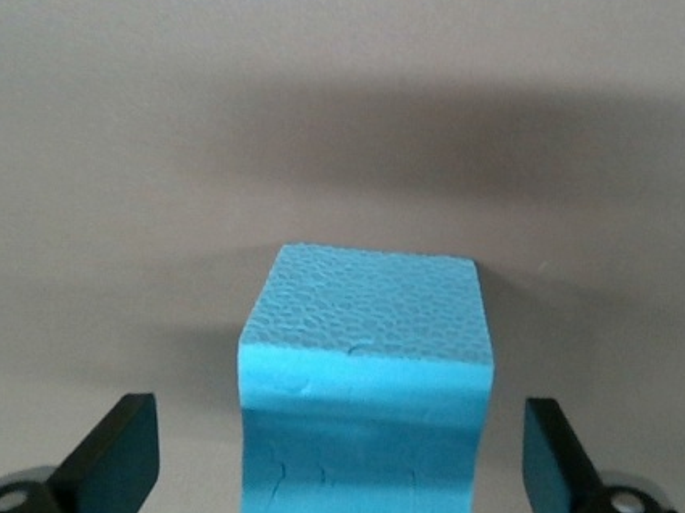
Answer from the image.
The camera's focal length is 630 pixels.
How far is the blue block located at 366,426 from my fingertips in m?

Something like 0.02 meters.

